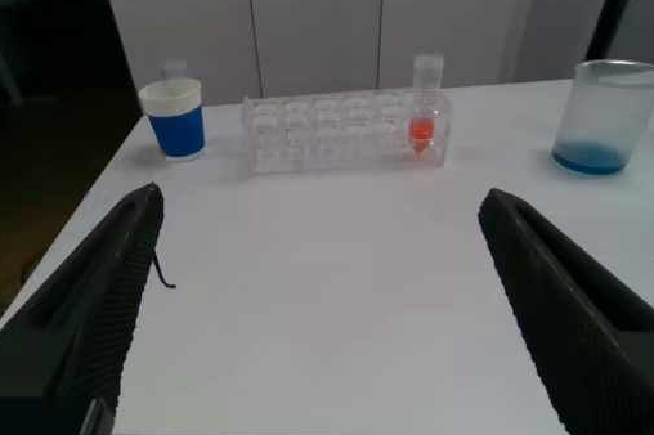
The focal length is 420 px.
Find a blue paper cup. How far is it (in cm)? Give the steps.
Position in the image: (170, 98)
Edge pixels: (168, 80), (174, 160)
Size in pixels = sqrt((174 - 168)^2 + (160 - 80)^2) = 80 px
Physical size ≈ 10.5 cm
Depth = focal length * physical size / size in pixels = 420 * 10.5 / 80 = 55.1 cm
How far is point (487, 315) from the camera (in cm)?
32.1
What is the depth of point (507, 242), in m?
0.106
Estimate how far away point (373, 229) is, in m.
0.414
